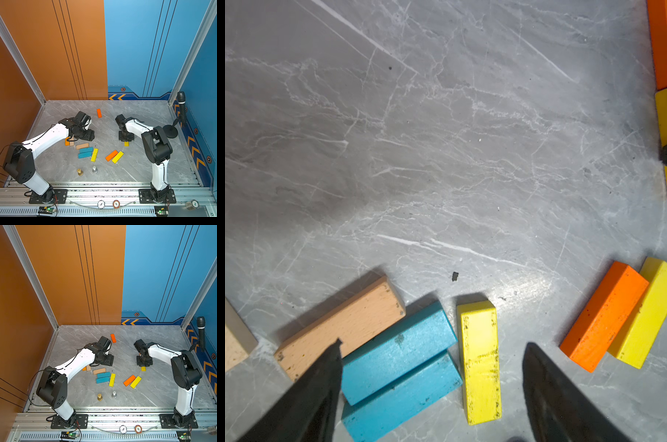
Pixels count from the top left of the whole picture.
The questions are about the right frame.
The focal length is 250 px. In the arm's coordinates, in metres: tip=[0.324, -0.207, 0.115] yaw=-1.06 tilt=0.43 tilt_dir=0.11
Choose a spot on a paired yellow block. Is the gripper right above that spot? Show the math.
Paired yellow block: at (647, 311)
Going straight down, the gripper lands at: (413, 276)
Error right in the picture: about 0.205 m
Error up in the picture: about -0.038 m
Picture right, in the arm's axes = (cos(yaw), sin(yaw)) = (cos(-1.06), sin(-1.06)) = (0.489, -0.872)
Picture up, in the arm's axes = (-sin(yaw), cos(yaw)) = (0.872, 0.489)
Move = error right * picture right + error up * picture up = 0.205 * (0.489, -0.872) + (-0.038) * (0.872, 0.489) = (0.067, -0.197) m
New position = tip + move = (0.324, -0.207) + (0.067, -0.197) = (0.391, -0.404) m
Length of the move = sqrt(0.067^2 + (-0.197)^2) = 0.208 m
Lined up (within 0.02 m)? 0.208 >= 0.02, so no
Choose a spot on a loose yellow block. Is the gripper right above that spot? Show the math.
Loose yellow block: at (481, 364)
Going straight down, the gripper lands at: (413, 276)
Error right in the picture: about 0.052 m
Error up in the picture: about -0.066 m
Picture right, in the arm's axes = (cos(yaw), sin(yaw)) = (cos(-1.06), sin(-1.06)) = (0.489, -0.872)
Picture up, in the arm's axes = (-sin(yaw), cos(yaw)) = (0.872, 0.489)
Move = error right * picture right + error up * picture up = 0.052 * (0.489, -0.872) + (-0.066) * (0.872, 0.489) = (-0.032, -0.078) m
New position = tip + move = (0.324, -0.207) + (-0.032, -0.078) = (0.292, -0.285) m
Length of the move = sqrt((-0.032)^2 + (-0.078)^2) = 0.084 m
Lined up (within 0.02 m)? 0.084 >= 0.02, so no
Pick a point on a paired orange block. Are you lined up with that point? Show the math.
Paired orange block: at (603, 316)
Going straight down, the gripper lands at: (413, 276)
Error right in the picture: about 0.161 m
Error up in the picture: about -0.038 m
Picture right, in the arm's axes = (cos(yaw), sin(yaw)) = (cos(-1.06), sin(-1.06)) = (0.489, -0.872)
Picture up, in the arm's axes = (-sin(yaw), cos(yaw)) = (0.872, 0.489)
Move = error right * picture right + error up * picture up = 0.161 * (0.489, -0.872) + (-0.038) * (0.872, 0.489) = (0.046, -0.159) m
New position = tip + move = (0.324, -0.207) + (0.046, -0.159) = (0.370, -0.366) m
Length of the move = sqrt(0.046^2 + (-0.159)^2) = 0.166 m
Lined up (within 0.02 m)? 0.166 >= 0.02, so no
